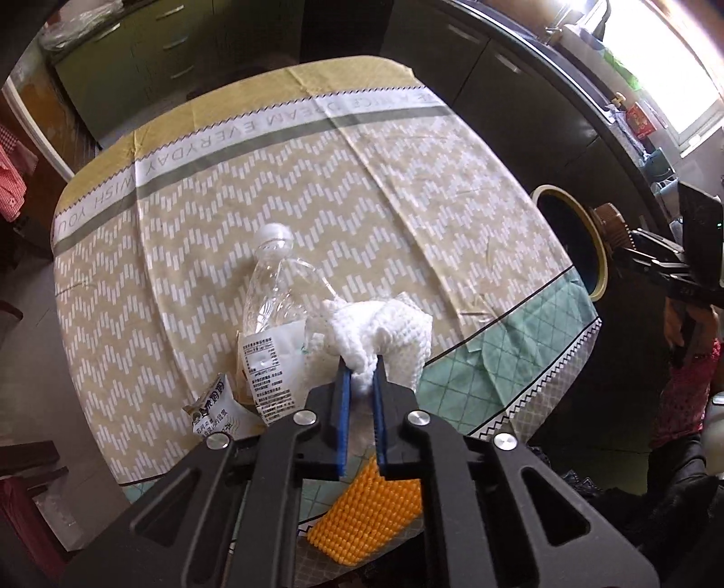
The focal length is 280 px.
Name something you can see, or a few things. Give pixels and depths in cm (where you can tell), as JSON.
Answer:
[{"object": "small snack packet", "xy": [213, 412], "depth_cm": 16.3}, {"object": "clear plastic bottle", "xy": [276, 280]}, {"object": "printed wrapper", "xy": [267, 371], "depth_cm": 15.0}, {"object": "patterned tablecloth", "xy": [316, 190], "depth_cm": 25.6}, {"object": "crumpled white paper towel", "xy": [375, 327], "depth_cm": 12.6}]

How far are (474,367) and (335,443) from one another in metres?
0.207

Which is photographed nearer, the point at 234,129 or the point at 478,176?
the point at 234,129

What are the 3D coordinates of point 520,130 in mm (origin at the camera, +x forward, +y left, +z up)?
(616, -477, 492)

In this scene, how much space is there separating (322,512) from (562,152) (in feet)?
2.991

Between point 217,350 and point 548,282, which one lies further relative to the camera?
point 548,282

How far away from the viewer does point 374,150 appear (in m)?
0.282

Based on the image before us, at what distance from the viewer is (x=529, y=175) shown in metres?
0.694

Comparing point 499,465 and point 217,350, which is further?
point 217,350

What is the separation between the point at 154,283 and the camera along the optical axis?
0.664 feet

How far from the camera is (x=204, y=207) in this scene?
23.1 cm

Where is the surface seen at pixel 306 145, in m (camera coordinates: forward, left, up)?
(0.269, 0.059, 0.164)

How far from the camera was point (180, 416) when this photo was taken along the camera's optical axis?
0.600ft

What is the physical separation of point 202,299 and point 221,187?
11.5cm

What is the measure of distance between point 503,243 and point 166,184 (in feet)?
1.250

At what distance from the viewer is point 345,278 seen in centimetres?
23.9

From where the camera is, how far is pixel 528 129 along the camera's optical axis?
592 mm

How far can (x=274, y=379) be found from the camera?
0.145 metres
